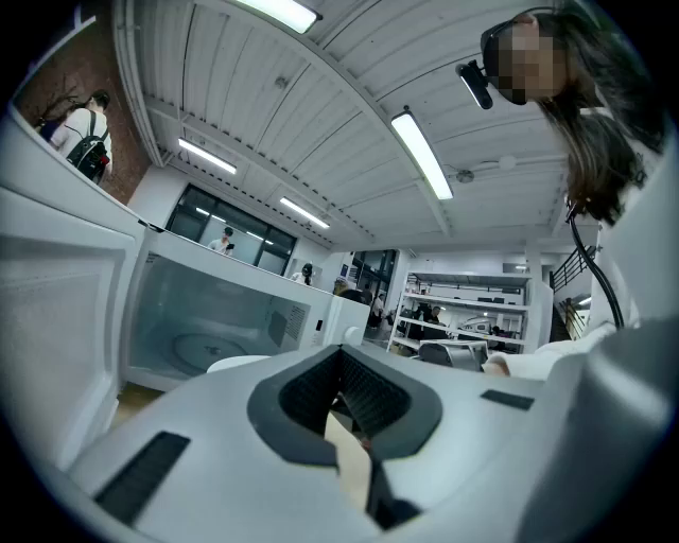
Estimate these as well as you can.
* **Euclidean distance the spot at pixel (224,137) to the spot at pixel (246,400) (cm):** 249
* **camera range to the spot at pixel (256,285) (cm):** 23
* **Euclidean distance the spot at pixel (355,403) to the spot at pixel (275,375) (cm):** 5
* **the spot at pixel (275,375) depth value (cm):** 6
